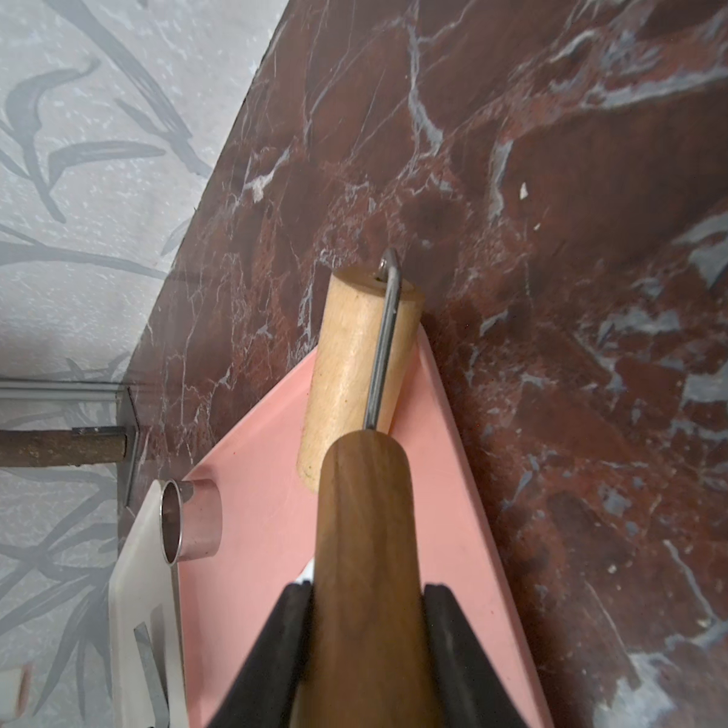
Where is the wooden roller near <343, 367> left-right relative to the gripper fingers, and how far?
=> 1.0 centimetres left
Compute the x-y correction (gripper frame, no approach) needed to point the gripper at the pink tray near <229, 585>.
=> 11.7 centimetres left, 22.5 centimetres down
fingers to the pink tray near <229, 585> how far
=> 30.7 centimetres
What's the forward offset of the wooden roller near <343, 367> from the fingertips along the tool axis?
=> 8.2 centimetres
